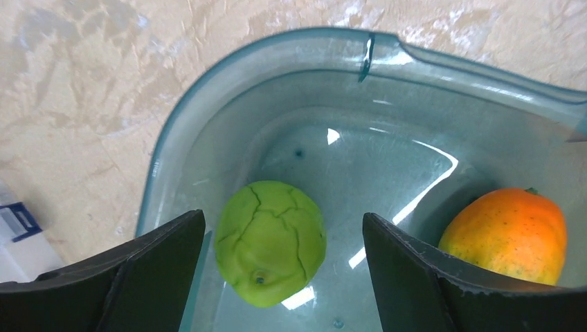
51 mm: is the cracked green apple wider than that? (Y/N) Y
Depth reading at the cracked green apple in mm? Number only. 149
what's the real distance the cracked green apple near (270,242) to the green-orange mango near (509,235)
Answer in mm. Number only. 131
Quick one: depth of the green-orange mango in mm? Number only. 162
